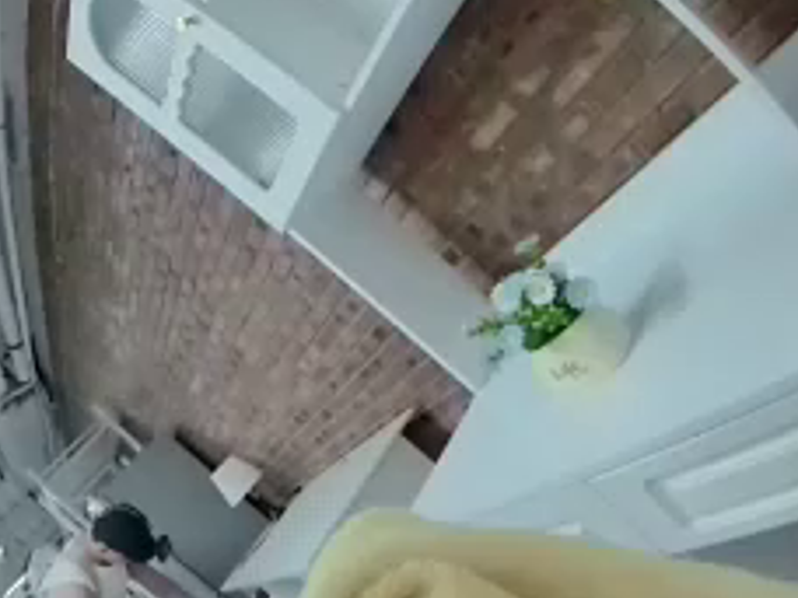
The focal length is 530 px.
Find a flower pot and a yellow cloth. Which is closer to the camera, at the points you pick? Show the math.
Flower pot: pixel (589, 354), depth ≈ 61.0 cm
Yellow cloth: pixel (400, 589), depth ≈ 10.1 cm
Depths: 10.1 < 61.0
Closer to the camera: yellow cloth
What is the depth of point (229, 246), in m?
1.688
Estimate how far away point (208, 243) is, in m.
1.732
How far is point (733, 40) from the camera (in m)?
0.667
